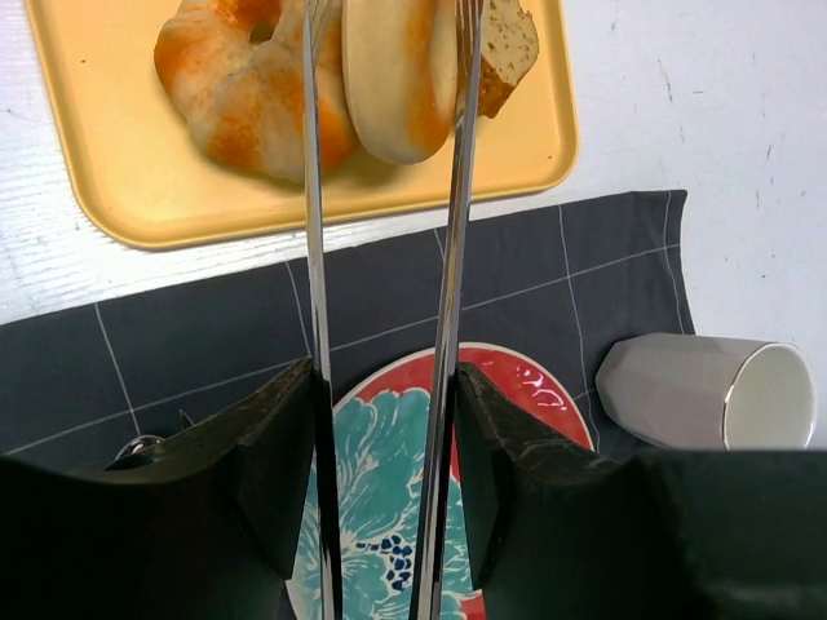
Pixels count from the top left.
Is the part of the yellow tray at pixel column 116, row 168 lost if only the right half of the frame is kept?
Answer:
Yes
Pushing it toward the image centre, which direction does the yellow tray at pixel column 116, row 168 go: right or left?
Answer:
Right
